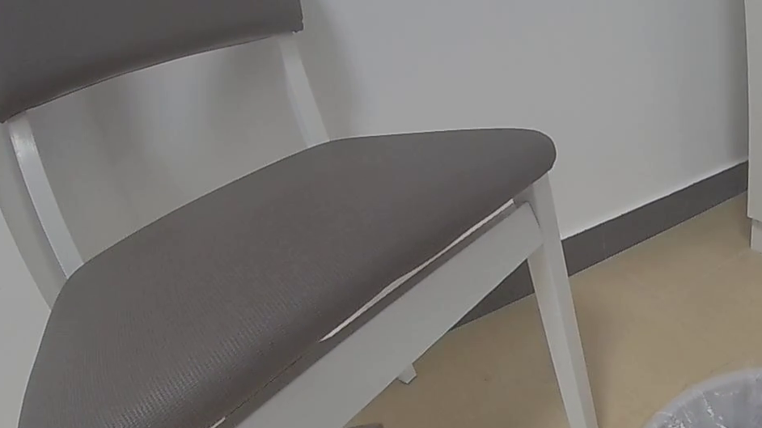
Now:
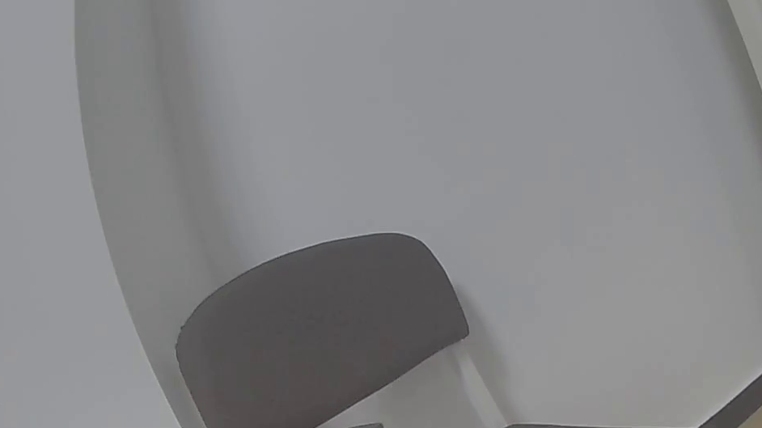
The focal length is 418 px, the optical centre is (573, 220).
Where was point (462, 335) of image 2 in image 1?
[293, 27]
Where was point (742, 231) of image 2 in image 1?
[678, 29]
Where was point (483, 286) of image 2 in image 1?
out of view
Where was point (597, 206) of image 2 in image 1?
out of view
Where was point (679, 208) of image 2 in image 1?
out of view
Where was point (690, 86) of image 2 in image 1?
out of view
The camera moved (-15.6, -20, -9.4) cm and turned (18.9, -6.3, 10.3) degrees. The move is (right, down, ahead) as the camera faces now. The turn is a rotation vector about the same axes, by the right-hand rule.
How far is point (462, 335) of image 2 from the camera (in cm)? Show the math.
Match in image 1: (293, 27)
Lens distortion: too large to triangulate
Depth ≈ 62.2 cm
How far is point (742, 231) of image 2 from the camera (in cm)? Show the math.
Match in image 1: (678, 29)
Lens distortion: too large to triangulate
Depth ≈ 103.8 cm
